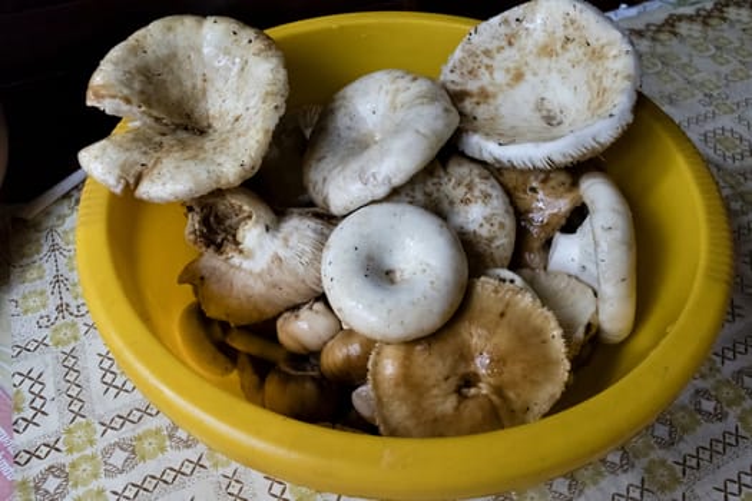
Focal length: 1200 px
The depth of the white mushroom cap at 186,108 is 60.7 centimetres.
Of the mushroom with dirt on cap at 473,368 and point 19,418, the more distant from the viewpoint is point 19,418.
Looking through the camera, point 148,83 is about 59.0 centimetres away.
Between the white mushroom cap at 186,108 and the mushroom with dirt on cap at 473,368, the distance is 19.8 centimetres.
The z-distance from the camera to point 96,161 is 55.8 centimetres.
